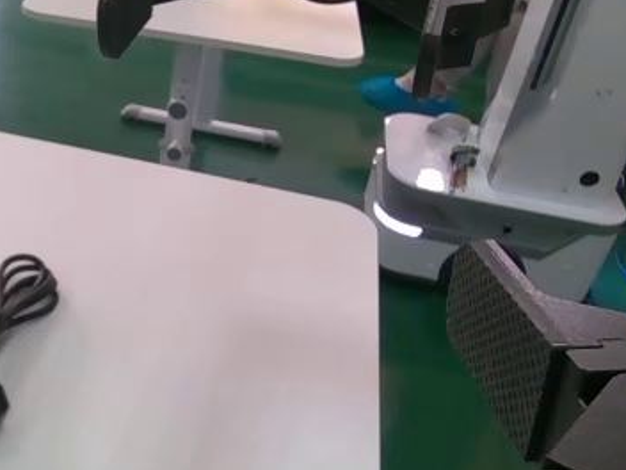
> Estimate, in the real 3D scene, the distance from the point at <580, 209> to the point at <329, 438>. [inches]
60.0 in
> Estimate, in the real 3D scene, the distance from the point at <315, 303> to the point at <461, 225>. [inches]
53.4 in
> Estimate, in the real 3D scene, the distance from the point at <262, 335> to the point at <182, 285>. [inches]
3.7 in
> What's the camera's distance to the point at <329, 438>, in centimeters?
61.8 cm
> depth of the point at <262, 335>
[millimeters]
702 mm
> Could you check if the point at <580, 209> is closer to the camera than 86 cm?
nope
